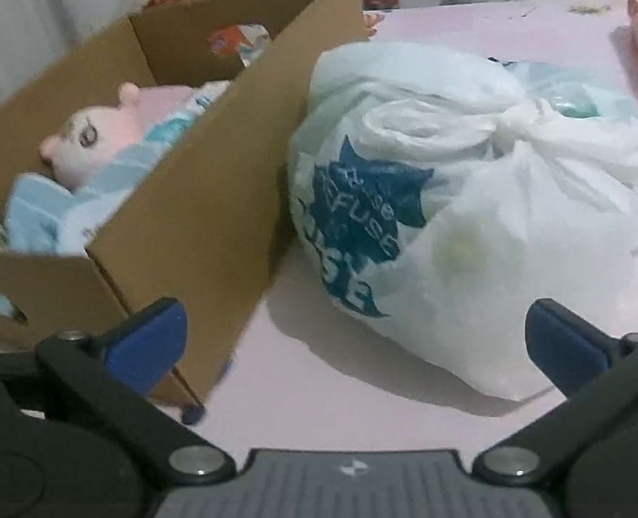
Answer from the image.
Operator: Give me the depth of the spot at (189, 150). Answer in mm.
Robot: 249mm
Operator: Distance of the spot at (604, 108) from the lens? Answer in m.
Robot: 0.245m
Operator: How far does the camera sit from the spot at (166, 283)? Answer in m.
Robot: 0.239m
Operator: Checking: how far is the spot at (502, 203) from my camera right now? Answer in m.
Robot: 0.204m
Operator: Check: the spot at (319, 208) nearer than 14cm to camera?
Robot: no
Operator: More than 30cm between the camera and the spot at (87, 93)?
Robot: yes
